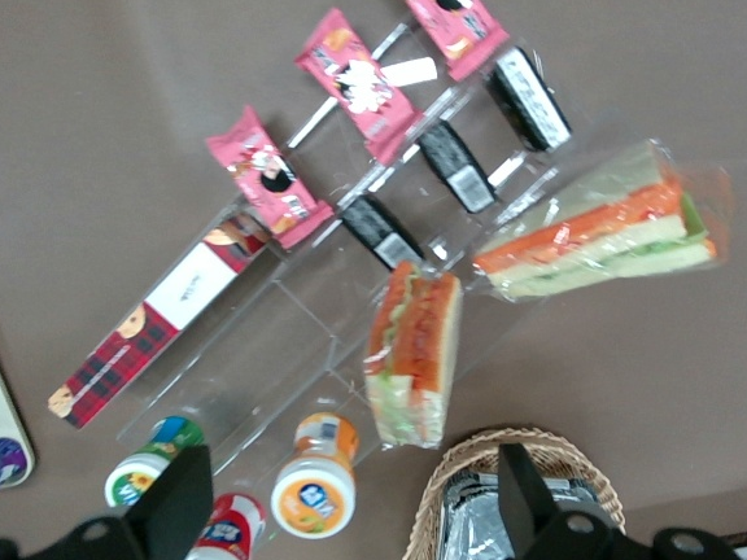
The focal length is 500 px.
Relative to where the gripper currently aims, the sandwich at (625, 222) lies 14.0 cm right and 6.8 cm up.
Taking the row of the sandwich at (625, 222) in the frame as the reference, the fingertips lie below it.
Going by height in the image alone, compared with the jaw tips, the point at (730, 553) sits lower.
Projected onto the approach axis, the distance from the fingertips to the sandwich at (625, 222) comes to 13.4 cm.
